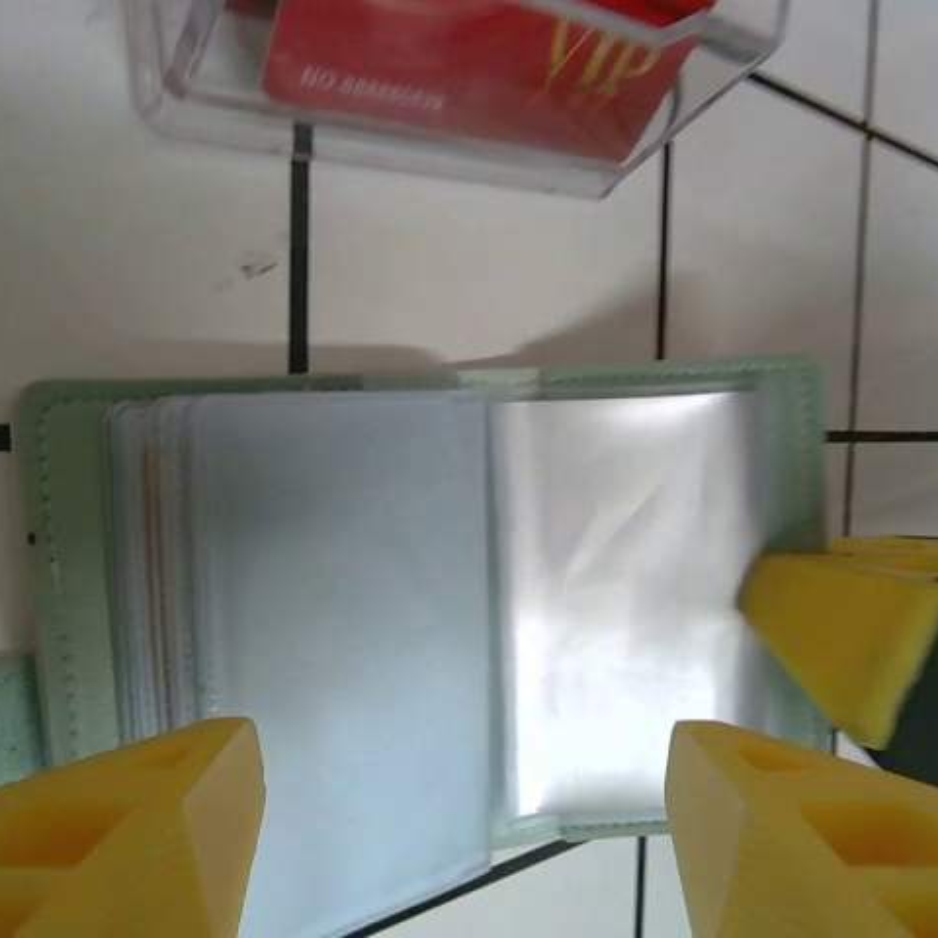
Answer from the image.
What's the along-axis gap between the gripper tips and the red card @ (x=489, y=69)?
Close to 8.4 centimeters.
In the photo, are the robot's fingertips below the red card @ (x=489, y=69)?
Yes.
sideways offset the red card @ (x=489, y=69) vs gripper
Roughly 0.4 centimeters to the right for the red card @ (x=489, y=69).
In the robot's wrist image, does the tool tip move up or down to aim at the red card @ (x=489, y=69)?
Head up to aim at the red card @ (x=489, y=69).
